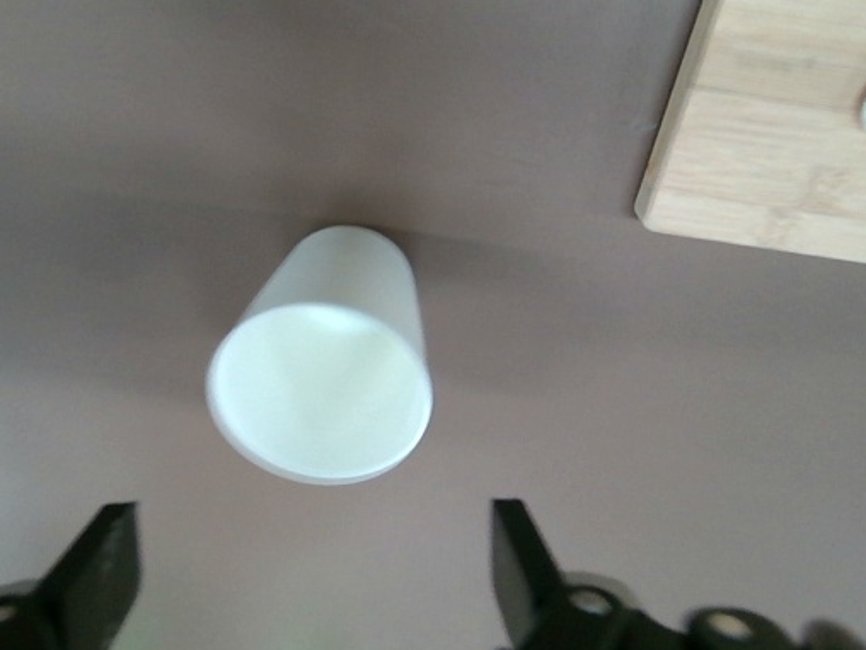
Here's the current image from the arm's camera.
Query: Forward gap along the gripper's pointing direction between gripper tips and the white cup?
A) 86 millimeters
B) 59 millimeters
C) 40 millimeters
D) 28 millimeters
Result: A
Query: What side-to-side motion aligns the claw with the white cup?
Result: Left 6 millimeters
